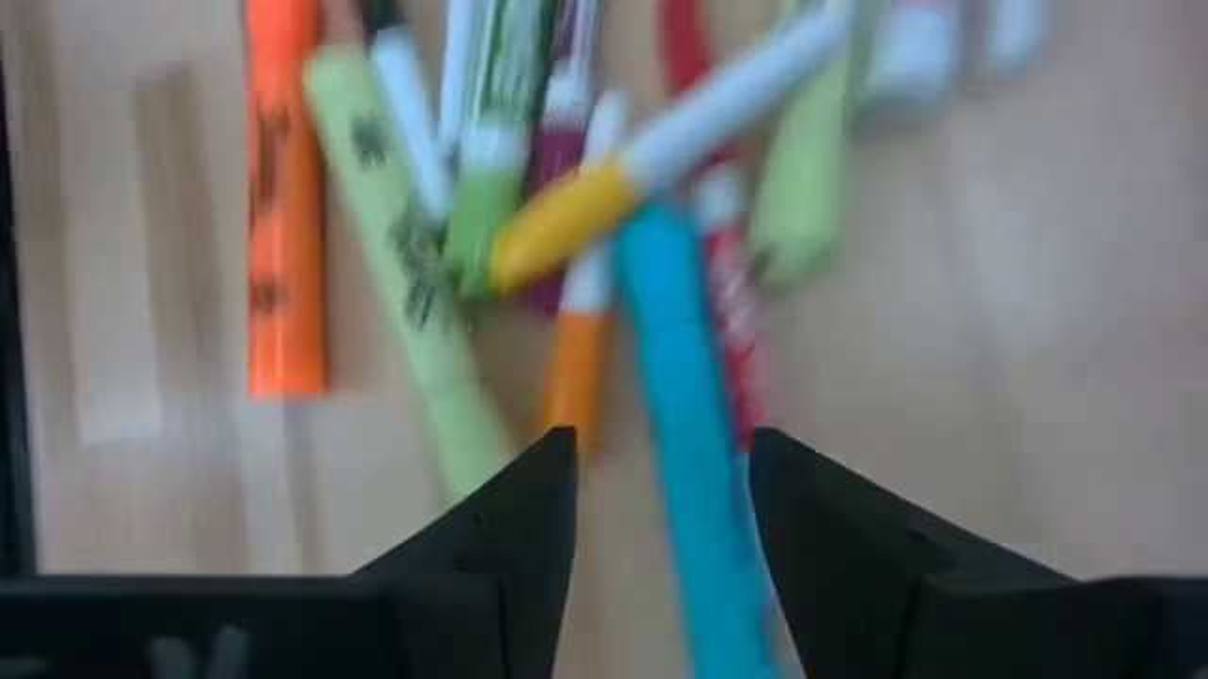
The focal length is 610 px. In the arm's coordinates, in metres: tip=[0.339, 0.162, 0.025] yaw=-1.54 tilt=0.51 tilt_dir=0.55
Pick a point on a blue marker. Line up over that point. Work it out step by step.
Blue marker: pixel (684, 425)
Going straight down, the gripper lands at: (682, 439)
Error right in the picture ≈ 0.000 m
Error up in the picture ≈ 0.003 m
Picture right, in the arm's axes = (cos(yaw), sin(yaw)) = (cos(-1.54), sin(-1.54)) = (0.031, -1.000)
Picture up, in the arm's axes = (-sin(yaw), cos(yaw)) = (1.000, 0.031)
Move = error right · picture right + error up · picture up = 0.000 · (0.031, -1.000) + 0.003 · (1.000, 0.031) = (0.003, 0.000) m
New position = tip + move = (0.339, 0.162) + (0.003, 0.000) = (0.342, 0.162) m
Length of the move = √(0.003² + 0.000²) = 0.003 m
Lined up before moving (within 0.02 m)? 0.003 < 0.02, so yes
